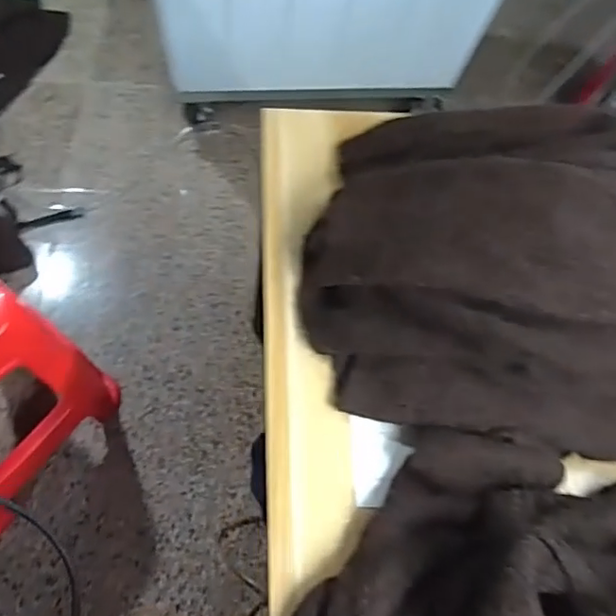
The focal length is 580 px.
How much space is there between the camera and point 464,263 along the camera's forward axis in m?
0.59

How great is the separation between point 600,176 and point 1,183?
152.8 cm

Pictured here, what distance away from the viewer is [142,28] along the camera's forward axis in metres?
1.94

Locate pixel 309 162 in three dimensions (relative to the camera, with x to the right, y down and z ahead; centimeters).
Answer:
(0.0, -21.0, 82.4)

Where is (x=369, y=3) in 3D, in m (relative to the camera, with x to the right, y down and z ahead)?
(0.146, -0.735, 1.367)

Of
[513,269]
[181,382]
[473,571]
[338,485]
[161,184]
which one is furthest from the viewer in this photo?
[161,184]

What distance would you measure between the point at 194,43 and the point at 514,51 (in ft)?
2.99

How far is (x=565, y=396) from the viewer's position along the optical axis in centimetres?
61.8

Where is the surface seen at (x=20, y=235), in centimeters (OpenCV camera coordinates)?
(-76.0, -19.1, 146.4)

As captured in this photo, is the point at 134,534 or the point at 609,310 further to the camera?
the point at 134,534

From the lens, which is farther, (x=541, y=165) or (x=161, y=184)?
(x=161, y=184)

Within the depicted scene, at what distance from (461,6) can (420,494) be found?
49.01 inches

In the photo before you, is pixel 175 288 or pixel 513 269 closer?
pixel 513 269

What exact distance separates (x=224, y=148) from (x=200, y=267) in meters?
0.43

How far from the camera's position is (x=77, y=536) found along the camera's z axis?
121.9 centimetres

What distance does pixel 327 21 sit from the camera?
1.40 meters

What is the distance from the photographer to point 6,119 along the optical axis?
1.68 metres

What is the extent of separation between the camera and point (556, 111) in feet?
2.31

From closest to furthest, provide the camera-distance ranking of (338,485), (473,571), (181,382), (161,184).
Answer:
1. (473,571)
2. (338,485)
3. (181,382)
4. (161,184)

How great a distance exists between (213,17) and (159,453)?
102.1 centimetres

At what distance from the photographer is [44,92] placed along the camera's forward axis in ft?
5.77

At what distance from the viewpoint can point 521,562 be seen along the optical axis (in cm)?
51.3

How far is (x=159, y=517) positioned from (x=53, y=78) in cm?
139.2
